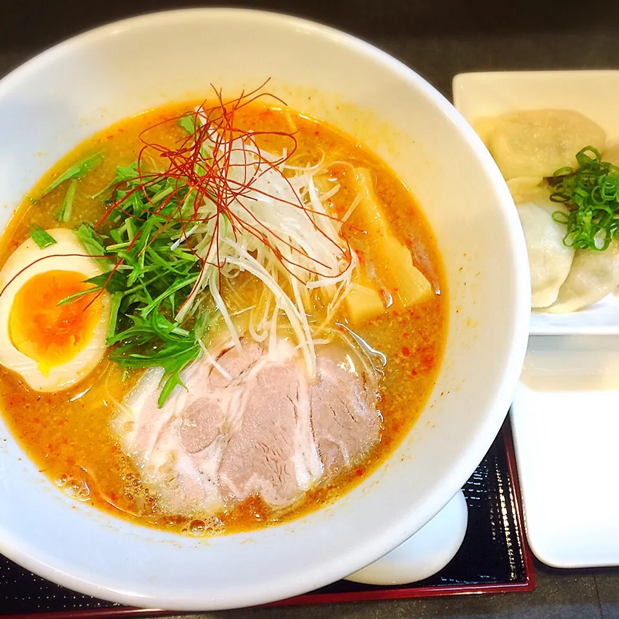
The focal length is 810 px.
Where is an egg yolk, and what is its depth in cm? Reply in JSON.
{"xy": [53, 319], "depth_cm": 29.6}
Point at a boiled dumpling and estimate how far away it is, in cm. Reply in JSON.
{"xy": [538, 140], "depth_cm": 37.1}
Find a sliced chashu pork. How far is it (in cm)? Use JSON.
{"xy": [249, 427], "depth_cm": 29.6}
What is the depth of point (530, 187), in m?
0.37
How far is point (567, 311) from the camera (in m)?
0.35
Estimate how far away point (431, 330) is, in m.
0.30
